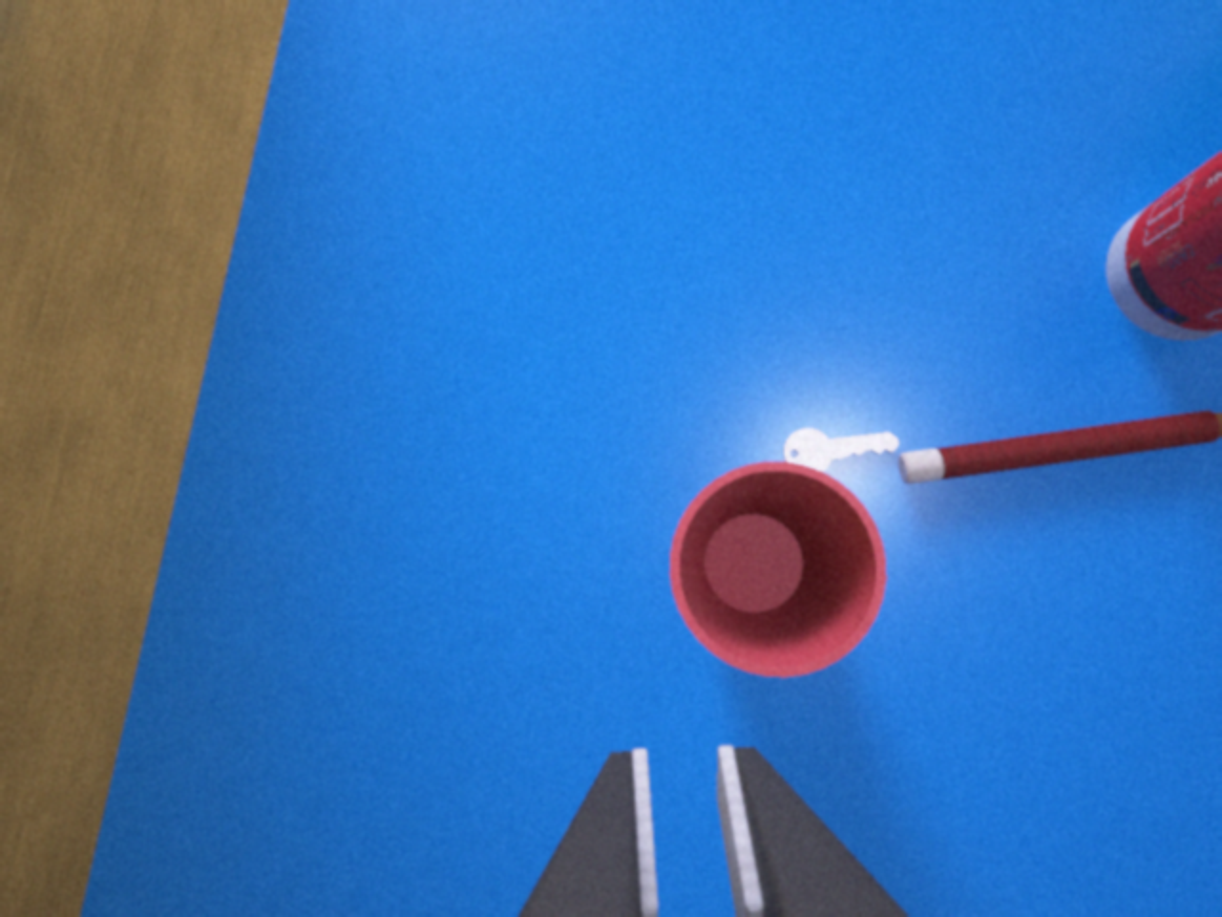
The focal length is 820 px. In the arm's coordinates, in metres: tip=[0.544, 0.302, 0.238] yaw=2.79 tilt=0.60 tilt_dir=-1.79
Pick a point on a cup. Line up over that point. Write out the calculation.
Cup: at (778, 568)
Where the gripper would land, going straight down: (684, 634)
Offset right in the picture ≈ 0.040 m
Offset up in the picture ≈ 0.027 m
Picture right, in the arm's axes = (cos(yaw), sin(yaw)) = (cos(2.79), sin(2.79)) = (-0.939, 0.344)
Picture up, in the arm's axes = (-sin(yaw), cos(yaw)) = (-0.344, -0.939)
Move = offset right × picture right + offset up × picture up = 0.040 × (-0.939, 0.344) + 0.027 × (-0.344, -0.939) = (-0.047, -0.012) m
New position = tip + move = (0.544, 0.302) + (-0.047, -0.012) = (0.497, 0.290) m
Length of the move = √((-0.047)² + (-0.012)²) = 0.049 m
Already lined up (within 0.02 m)? 0.049 ≥ 0.02, so no
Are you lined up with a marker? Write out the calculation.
Marker: at (1060, 447)
Where the gripper would land, going straight down: (684, 634)
Offset right in the picture ≈ 0.154 m
Offset up in the picture ≈ 0.071 m
Picture right, in the arm's axes = (cos(yaw), sin(yaw)) = (cos(2.79), sin(2.79)) = (-0.939, 0.344)
Picture up, in the arm's axes = (-sin(yaw), cos(yaw)) = (-0.344, -0.939)
Move = offset right × picture right + offset up × picture up = 0.154 × (-0.939, 0.344) + 0.071 × (-0.344, -0.939) = (-0.169, -0.014) m
New position = tip + move = (0.544, 0.302) + (-0.169, -0.014) = (0.375, 0.288) m
Length of the move = √((-0.169)² + (-0.014)²) = 0.170 m
Lined up (within 0.02 m)? 0.170 ≥ 0.02, so no
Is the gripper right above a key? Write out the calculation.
Key: at (831, 449)
Where the gripper would land, going straight down: (684, 634)
Offset right in the picture ≈ 0.065 m
Offset up in the picture ≈ 0.075 m
Picture right, in the arm's axes = (cos(yaw), sin(yaw)) = (cos(2.79), sin(2.79)) = (-0.939, 0.344)
Picture up, in the arm's axes = (-sin(yaw), cos(yaw)) = (-0.344, -0.939)
Move = offset right × picture right + offset up × picture up = 0.065 × (-0.939, 0.344) + 0.075 × (-0.344, -0.939) = (-0.087, -0.048) m
New position = tip + move = (0.544, 0.302) + (-0.087, -0.048) = (0.457, 0.254) m
Length of the move = √((-0.087)² + (-0.048)²) = 0.099 m
Lined up (within 0.02 m)? 0.099 ≥ 0.02, so no
